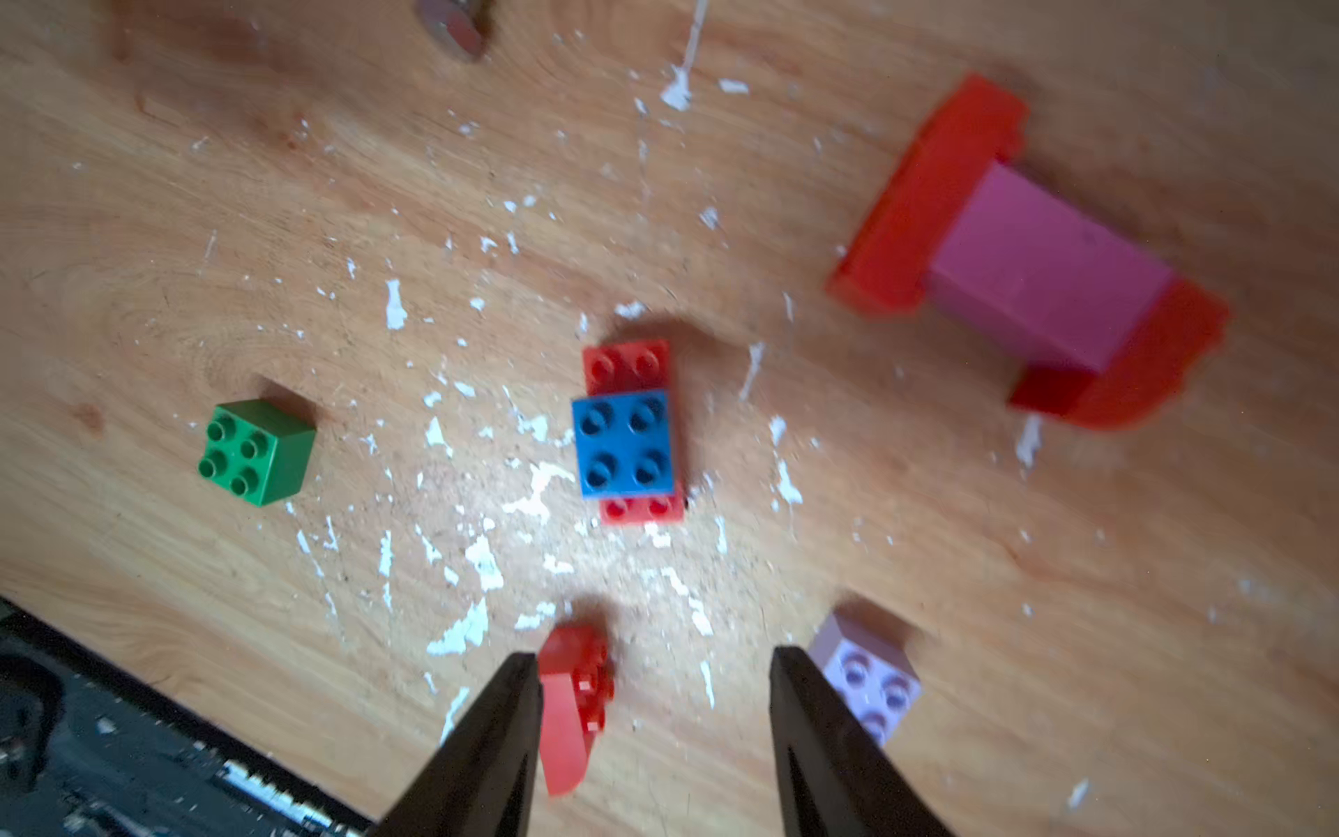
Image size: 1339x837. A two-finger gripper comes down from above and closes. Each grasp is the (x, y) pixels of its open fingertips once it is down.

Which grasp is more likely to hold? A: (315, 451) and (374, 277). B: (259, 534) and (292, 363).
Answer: B

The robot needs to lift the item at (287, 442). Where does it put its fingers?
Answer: [[206, 416], [335, 475]]

